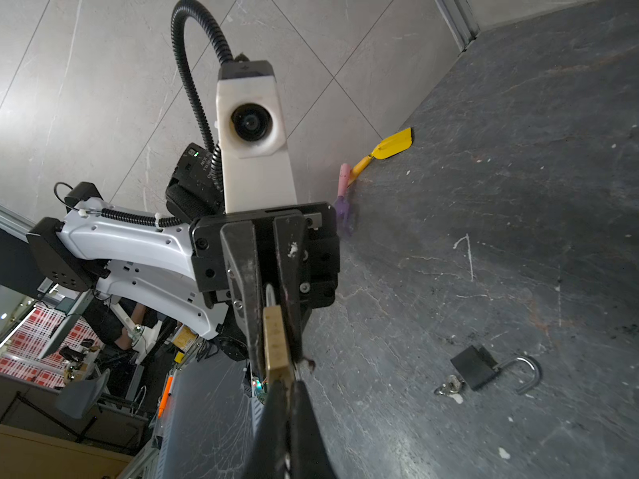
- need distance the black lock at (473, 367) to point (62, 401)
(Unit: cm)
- About 306.0 centimetres.
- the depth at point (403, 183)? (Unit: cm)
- About 54.7 centimetres.
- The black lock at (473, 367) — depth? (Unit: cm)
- About 29.3 centimetres.
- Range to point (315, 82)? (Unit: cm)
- About 65.2 centimetres.
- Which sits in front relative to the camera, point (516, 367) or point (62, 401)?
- Point (516, 367).
